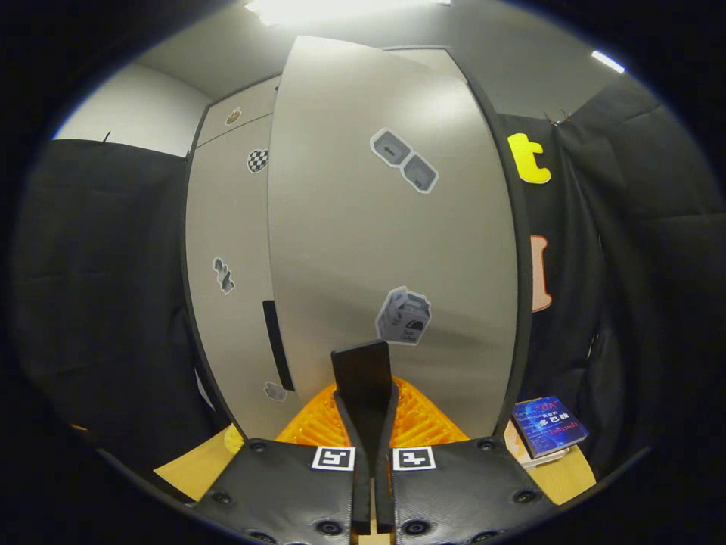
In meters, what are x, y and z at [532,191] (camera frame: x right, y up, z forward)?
(0.656, 0.364, 0.728)

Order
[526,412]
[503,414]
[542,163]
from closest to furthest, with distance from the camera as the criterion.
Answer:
1. [503,414]
2. [526,412]
3. [542,163]

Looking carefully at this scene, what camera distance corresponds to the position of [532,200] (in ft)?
2.396

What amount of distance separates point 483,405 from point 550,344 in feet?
2.638

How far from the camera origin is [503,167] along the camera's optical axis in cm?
21.5

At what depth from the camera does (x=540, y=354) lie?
74.3 centimetres

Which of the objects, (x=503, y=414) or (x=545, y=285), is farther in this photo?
(x=545, y=285)

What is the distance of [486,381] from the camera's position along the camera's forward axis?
0.233m

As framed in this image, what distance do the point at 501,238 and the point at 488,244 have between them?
0.061 ft

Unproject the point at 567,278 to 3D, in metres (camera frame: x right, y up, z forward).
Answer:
(0.811, -0.023, 0.708)

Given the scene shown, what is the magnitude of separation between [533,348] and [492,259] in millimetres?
839

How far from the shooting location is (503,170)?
0.707ft

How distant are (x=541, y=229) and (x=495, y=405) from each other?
0.806 m

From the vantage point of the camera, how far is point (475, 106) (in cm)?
21.0

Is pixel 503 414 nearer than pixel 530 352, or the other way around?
pixel 503 414

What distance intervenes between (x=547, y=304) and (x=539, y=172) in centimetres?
61.3

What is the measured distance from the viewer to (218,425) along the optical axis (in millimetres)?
886

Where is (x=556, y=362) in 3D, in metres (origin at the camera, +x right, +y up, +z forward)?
(0.811, -0.423, 0.704)

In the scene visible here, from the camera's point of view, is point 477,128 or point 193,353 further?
point 193,353

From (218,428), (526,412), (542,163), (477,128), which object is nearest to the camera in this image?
(477,128)

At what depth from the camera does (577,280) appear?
2.218ft

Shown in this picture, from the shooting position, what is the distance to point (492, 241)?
0.221m

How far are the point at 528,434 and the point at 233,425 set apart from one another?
3.066 ft
